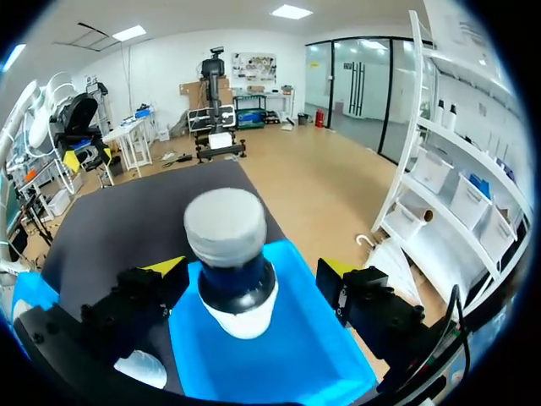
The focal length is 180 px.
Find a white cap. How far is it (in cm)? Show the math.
Location: (224, 219)
Opposite edges: (186, 233), (265, 222)
Span in pixels = √((265 − 186)² + (233 − 222)²) = 80 px
Physical span ≈ 3.8 cm
Distance from the camera = focal length × physical span / span in pixels = 180 × 3.8 / 80 = 8.6 cm
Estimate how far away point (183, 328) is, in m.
0.18
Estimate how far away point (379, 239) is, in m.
1.20
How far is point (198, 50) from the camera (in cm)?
270.0
